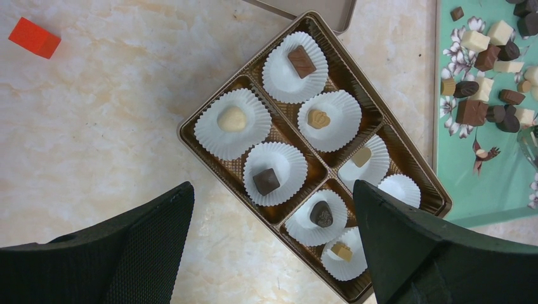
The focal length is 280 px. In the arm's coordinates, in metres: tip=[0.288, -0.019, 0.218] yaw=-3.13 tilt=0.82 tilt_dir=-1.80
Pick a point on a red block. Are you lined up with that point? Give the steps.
Red block: pixel (30, 36)
Spot straight below the gripper: (235, 157)
Gap right in the picture: about -0.196 m
Gap up in the picture: about 0.121 m
Picture right, in the arm's axes = (cos(yaw), sin(yaw)) = (cos(-3.13), sin(-3.13)) = (-1.000, -0.012)
Picture up, in the arm's axes = (-sin(yaw), cos(yaw)) = (0.012, -1.000)
Move = gap right * picture right + gap up * picture up = -0.196 * (-1.000, -0.012) + 0.121 * (0.012, -1.000) = (0.197, -0.119) m
Target = tip + move = (0.288, -0.019) + (0.197, -0.119) = (0.485, -0.138) m
Length of the move = sqrt(0.197^2 + (-0.119)^2) = 0.230 m
Lined up (within 0.02 m)? 0.230 >= 0.02, so no
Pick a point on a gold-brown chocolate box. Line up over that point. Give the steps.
Gold-brown chocolate box: pixel (348, 79)
Spot straight below the gripper: (235, 157)
Gap right in the picture: about 0.135 m
Gap up in the picture: about 0.094 m
Picture right, in the arm's axes = (cos(yaw), sin(yaw)) = (cos(-3.13), sin(-3.13)) = (-1.000, -0.012)
Picture up, in the arm's axes = (-sin(yaw), cos(yaw)) = (0.012, -1.000)
Move = gap right * picture right + gap up * picture up = 0.135 * (-1.000, -0.012) + 0.094 * (0.012, -1.000) = (-0.134, -0.096) m
Target = tip + move = (0.288, -0.019) + (-0.134, -0.096) = (0.154, -0.115) m
Length of the move = sqrt((-0.134)^2 + (-0.096)^2) = 0.165 m
Lined up before the move (within 0.02 m)? 0.165 >= 0.02, so no
